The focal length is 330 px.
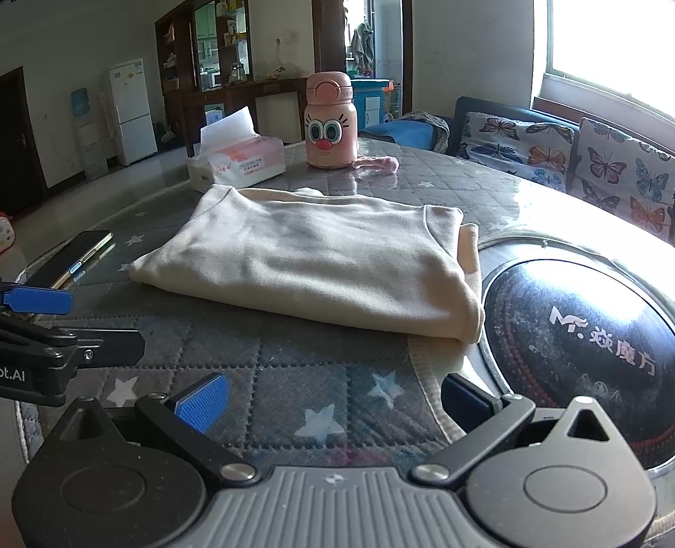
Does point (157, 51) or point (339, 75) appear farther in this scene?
point (157, 51)

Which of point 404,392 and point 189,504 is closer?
point 189,504

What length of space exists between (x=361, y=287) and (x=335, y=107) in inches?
13.42

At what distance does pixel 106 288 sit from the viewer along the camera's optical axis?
0.868 feet

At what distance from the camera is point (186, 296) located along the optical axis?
24.7 cm

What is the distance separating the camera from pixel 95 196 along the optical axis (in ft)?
9.997

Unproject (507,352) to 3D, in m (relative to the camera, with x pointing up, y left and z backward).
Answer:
(-0.050, -0.113, -0.194)

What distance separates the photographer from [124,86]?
3.059 m

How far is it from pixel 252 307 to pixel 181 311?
6.0cm

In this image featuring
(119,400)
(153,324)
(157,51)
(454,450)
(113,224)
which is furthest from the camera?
(157,51)

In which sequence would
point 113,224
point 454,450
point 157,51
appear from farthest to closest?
point 157,51
point 113,224
point 454,450

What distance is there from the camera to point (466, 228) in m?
0.281

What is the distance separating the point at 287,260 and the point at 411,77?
2.143m

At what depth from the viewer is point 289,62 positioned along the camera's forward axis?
2386 millimetres

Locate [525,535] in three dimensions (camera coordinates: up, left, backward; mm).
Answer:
(-40, -30, -33)

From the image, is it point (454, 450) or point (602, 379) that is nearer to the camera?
point (454, 450)

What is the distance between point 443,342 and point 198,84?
487.0cm

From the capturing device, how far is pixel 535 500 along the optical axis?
40mm

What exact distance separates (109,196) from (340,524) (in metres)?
4.005

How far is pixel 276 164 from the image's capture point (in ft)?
1.520

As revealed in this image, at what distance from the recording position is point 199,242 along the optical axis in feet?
0.869

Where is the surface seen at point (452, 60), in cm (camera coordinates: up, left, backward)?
(132.6, -70.3, -164.0)

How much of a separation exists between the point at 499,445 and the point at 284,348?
6.11 inches
